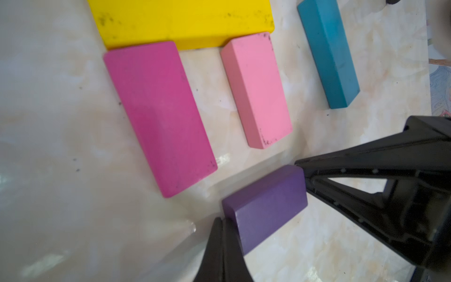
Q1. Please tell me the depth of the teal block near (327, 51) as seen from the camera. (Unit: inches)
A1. 4.9 inches

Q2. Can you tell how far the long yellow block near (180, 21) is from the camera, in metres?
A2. 0.068 metres

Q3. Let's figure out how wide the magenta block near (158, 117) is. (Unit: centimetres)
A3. 2.7 centimetres

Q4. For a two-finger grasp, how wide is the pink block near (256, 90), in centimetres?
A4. 3.1 centimetres

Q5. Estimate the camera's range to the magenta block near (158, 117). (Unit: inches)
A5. 2.6 inches

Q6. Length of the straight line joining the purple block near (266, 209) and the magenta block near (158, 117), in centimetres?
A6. 7.3 centimetres

